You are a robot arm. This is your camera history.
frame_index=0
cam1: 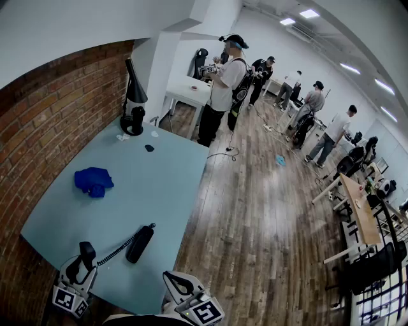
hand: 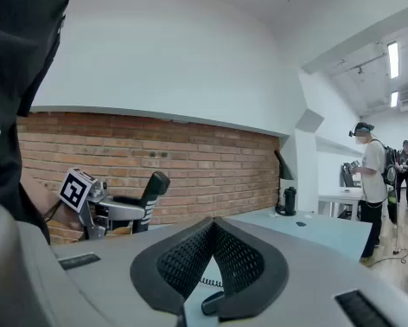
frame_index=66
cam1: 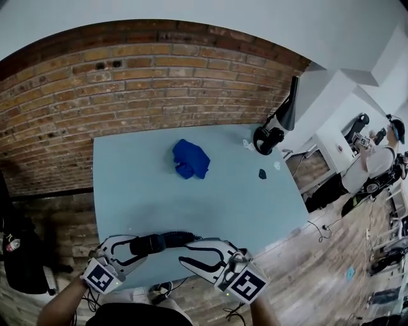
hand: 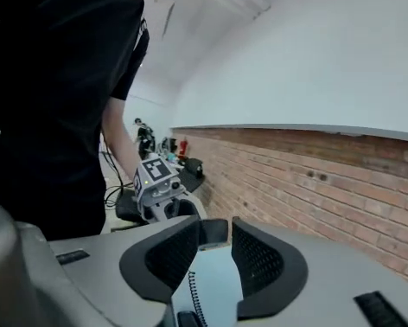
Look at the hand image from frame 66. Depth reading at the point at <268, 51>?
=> 74.4 centimeters
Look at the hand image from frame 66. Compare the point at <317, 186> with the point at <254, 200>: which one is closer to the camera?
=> the point at <317, 186>
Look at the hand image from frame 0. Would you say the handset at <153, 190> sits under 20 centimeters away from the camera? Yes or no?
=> no
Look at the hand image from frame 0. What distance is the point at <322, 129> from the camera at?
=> 120.2 centimeters
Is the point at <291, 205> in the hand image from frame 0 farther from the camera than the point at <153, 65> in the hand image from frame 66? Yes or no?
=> no
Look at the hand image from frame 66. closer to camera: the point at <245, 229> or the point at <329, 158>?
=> the point at <245, 229>
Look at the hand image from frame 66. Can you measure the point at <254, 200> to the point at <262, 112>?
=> 60.1 centimeters
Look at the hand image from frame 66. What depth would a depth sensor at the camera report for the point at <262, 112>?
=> 76.2 centimeters
